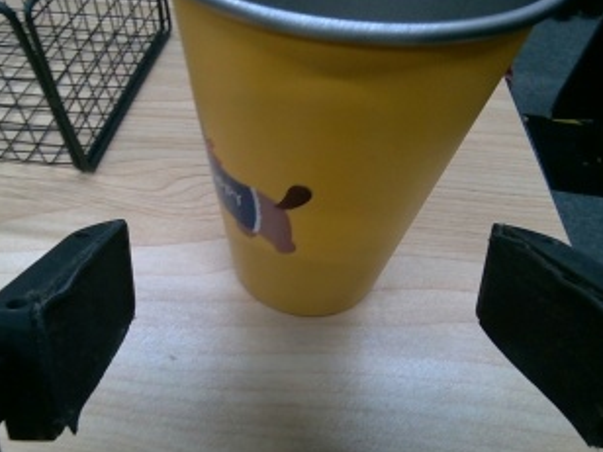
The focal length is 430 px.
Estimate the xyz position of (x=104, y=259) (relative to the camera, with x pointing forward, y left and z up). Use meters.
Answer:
(0.077, 0.037, -0.006)

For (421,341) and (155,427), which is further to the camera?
(421,341)

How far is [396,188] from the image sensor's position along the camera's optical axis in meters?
0.10

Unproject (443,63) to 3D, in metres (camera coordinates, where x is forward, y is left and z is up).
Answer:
(0.071, -0.023, 0.026)

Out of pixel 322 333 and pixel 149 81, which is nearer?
pixel 322 333

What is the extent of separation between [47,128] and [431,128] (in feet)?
0.66

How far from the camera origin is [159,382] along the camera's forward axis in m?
0.14

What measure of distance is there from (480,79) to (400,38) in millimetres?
24

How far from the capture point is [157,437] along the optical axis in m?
0.13

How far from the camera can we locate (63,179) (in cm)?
19.0

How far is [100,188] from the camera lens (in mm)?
188

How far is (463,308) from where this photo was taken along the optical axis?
0.543 ft

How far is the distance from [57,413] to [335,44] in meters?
0.07

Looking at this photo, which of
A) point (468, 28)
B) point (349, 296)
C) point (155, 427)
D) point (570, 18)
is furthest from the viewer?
point (570, 18)

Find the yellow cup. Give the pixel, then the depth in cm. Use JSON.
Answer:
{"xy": [345, 149], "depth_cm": 8.6}

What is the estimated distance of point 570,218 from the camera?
1.07 m

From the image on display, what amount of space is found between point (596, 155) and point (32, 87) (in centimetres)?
131.4

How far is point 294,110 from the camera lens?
0.260ft
